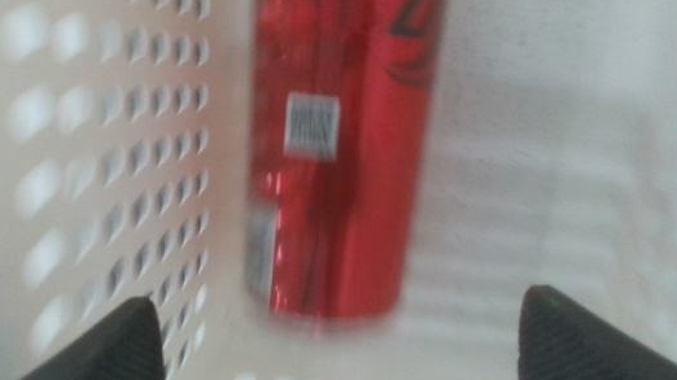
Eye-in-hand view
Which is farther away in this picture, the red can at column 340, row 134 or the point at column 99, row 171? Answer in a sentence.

Ranking the red can at column 340, row 134 and the point at column 99, row 171 by depth, the farther comes out as the red can at column 340, row 134.

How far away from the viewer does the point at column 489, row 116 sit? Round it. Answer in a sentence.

The distance from the camera to the point at column 489, row 116 is 0.22 m.

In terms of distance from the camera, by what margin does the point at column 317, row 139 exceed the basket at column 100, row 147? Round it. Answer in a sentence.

Behind the basket at column 100, row 147, at a greater camera distance, sits the point at column 317, row 139, by 0.03 m.

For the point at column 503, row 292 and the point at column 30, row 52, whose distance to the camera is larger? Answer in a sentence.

For the point at column 503, row 292 versus the point at column 30, row 52, the deeper object is the point at column 503, row 292.

